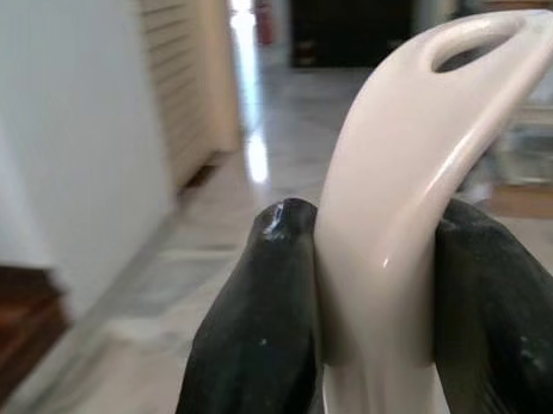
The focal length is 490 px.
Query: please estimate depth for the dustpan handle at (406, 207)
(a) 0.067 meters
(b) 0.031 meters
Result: (a)
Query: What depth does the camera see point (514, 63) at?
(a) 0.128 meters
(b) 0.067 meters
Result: (b)
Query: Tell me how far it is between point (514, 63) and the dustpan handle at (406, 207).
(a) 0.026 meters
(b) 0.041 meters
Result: (a)
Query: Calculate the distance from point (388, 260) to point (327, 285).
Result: 0.012 meters
